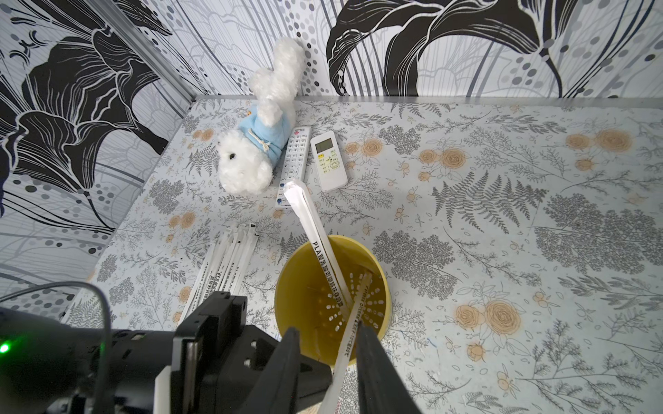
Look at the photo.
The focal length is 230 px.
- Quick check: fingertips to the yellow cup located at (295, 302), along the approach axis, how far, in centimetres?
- 13.0 centimetres forward.
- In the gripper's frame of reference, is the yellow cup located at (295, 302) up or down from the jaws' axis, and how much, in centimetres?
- The up/down move of the end effector in its own frame that lines it up with the yellow cup located at (295, 302) is 12.2 centimetres down.
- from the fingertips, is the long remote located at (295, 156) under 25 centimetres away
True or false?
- False
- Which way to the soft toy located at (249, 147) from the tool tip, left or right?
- Hmm, left.
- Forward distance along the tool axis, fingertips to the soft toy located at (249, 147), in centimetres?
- Around 37.3 centimetres to go.
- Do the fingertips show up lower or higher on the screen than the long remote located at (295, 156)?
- In the photo, the fingertips appear lower than the long remote located at (295, 156).
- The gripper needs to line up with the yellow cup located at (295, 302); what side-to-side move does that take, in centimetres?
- My estimate is 3.9 centimetres left.
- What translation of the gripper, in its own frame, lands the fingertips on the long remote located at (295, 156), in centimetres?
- Shift 7.2 centimetres left, 4.0 centimetres down and 41.5 centimetres forward.
